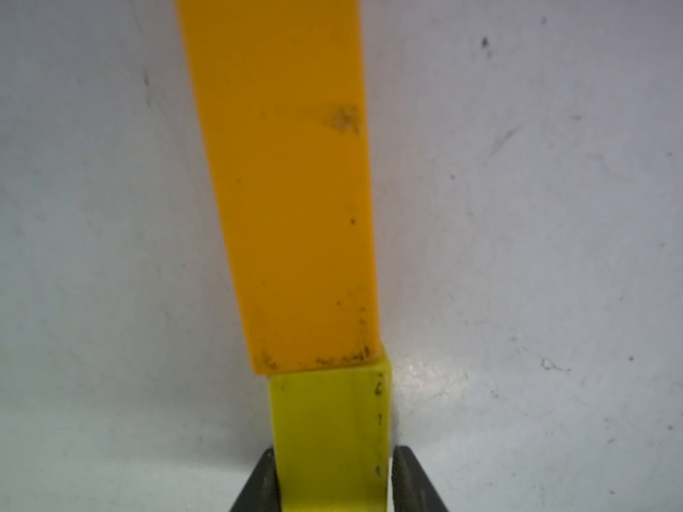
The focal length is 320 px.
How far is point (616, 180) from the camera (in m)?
0.073
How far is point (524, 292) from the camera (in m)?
0.081
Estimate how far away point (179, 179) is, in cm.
6.6
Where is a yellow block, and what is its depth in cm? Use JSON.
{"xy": [329, 406], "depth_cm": 7.1}
